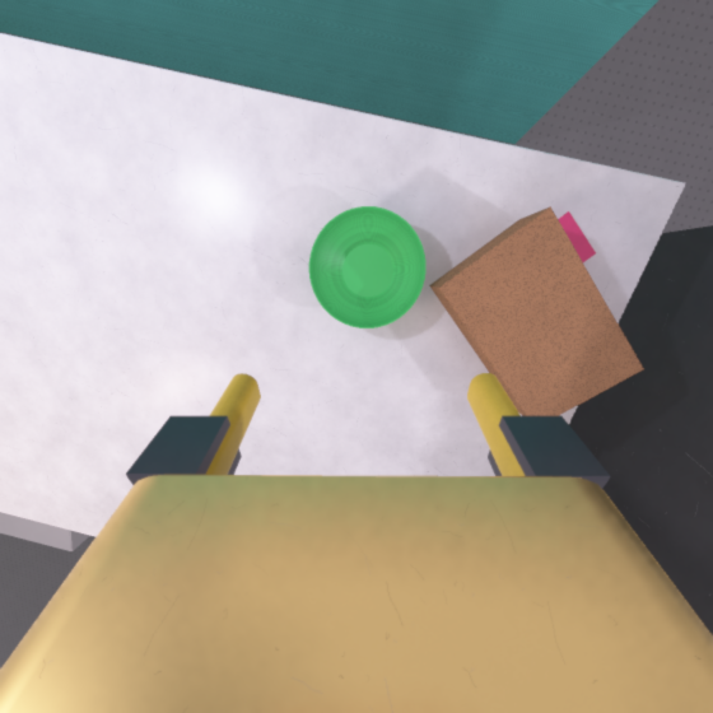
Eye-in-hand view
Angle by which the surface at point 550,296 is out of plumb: 90 degrees
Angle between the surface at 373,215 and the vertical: 41 degrees
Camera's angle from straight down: 16 degrees
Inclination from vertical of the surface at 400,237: 47 degrees
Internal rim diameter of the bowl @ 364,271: 14.0 cm
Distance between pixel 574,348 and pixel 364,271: 26.5 cm
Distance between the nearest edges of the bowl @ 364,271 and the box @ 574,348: 1.3 cm
